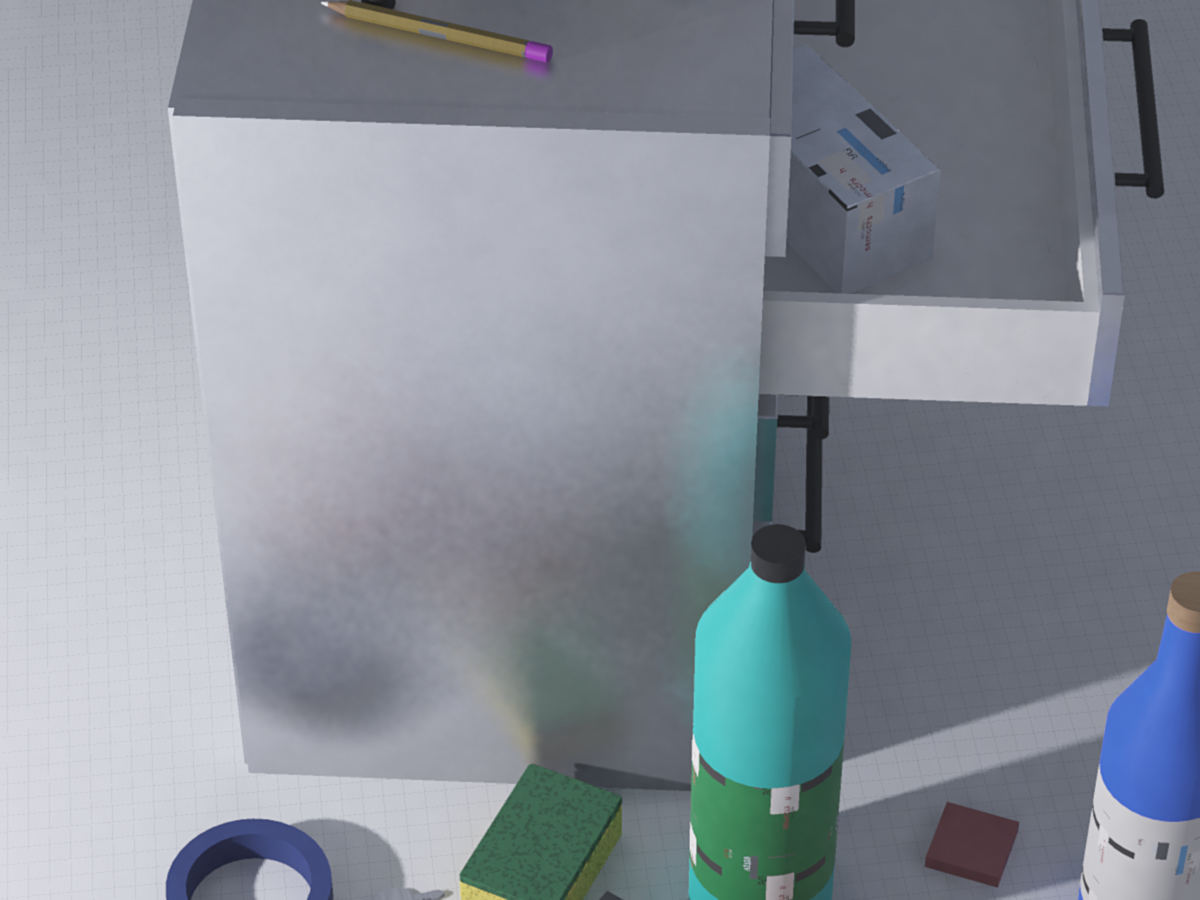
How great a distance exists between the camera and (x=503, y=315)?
1.84m

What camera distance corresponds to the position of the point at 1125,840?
1932 mm

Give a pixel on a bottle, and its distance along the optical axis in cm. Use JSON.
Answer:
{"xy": [768, 731], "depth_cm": 188.4}

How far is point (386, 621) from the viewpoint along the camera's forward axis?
2.02 m

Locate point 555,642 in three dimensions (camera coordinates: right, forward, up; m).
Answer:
(-0.027, 2.026, -0.116)

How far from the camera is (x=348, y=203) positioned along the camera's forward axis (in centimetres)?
178.9

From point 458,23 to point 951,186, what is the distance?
1.209 feet

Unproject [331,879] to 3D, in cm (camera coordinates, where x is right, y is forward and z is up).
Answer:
(-16.3, 203.7, -26.0)

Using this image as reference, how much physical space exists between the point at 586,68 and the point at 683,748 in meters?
0.50

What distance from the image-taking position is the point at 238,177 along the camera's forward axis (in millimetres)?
1781

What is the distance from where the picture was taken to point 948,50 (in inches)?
83.57

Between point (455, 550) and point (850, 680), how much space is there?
33.7 centimetres

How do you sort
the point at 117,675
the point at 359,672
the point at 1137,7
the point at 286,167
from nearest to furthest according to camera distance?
the point at 286,167 → the point at 359,672 → the point at 117,675 → the point at 1137,7

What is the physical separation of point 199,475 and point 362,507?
0.39 metres

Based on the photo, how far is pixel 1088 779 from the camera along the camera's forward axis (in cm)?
212.4

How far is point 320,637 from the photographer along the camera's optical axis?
80.08 inches

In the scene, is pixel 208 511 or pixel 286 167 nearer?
pixel 286 167

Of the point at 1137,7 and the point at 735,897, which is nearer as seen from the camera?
the point at 735,897
